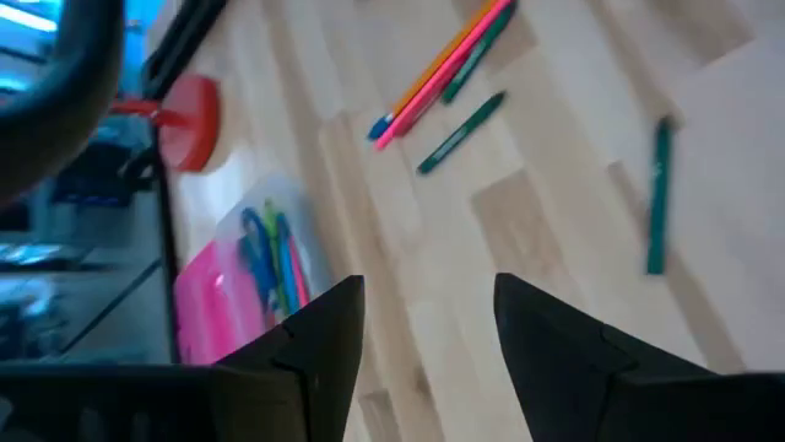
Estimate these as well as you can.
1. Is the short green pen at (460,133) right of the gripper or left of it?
right
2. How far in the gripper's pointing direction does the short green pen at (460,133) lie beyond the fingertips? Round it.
8 in
